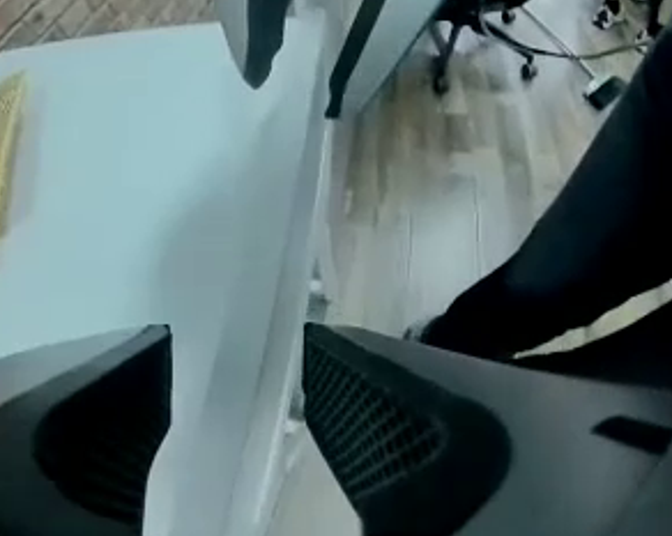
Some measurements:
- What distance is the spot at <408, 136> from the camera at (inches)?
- 44.1 inches.
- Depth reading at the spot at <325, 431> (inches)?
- 4.0 inches.
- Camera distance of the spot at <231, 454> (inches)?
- 7.6 inches.
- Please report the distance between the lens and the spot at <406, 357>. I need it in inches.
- 3.5 inches.
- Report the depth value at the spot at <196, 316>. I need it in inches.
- 8.5 inches.
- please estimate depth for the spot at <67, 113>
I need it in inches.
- 10.8 inches.
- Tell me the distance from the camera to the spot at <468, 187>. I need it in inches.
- 41.7 inches.
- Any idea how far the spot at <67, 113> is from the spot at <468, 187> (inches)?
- 41.3 inches.
